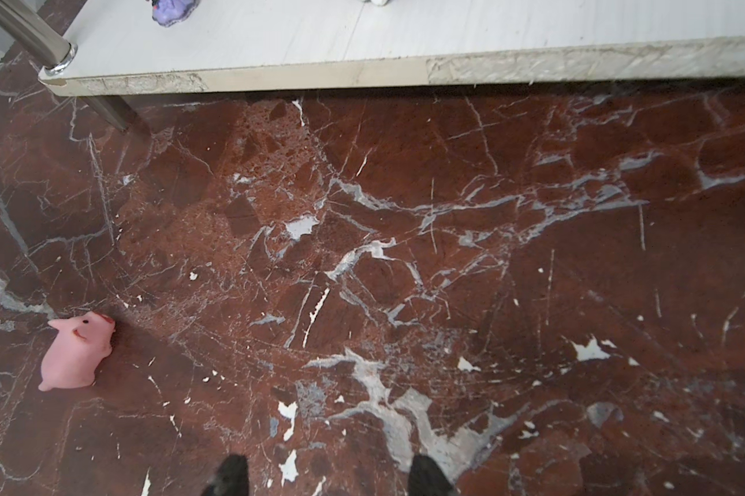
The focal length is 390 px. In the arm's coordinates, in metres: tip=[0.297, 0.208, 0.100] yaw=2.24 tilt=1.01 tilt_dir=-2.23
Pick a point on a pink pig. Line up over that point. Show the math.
Pink pig: at (77, 352)
Going straight down, the gripper lands at: (398, 479)
Gap right in the image ≈ -0.182 m
Gap up in the image ≈ 0.060 m
Image right, in the arm's axes = (cos(yaw), sin(yaw)) = (cos(2.24), sin(2.24)) = (-0.620, 0.784)
Image up, in the arm's axes = (-sin(yaw), cos(yaw)) = (-0.784, -0.620)
Move = gap right × image right + gap up × image up = -0.182 × (-0.620, 0.784) + 0.060 × (-0.784, -0.620) = (0.066, -0.180) m
Target = tip + move = (0.297, 0.208) + (0.066, -0.180) = (0.363, 0.028) m
Distance to move = √(0.066² + (-0.180)²) = 0.192 m
Lined up before the move (within 0.02 m)? 0.192 ≥ 0.02, so no
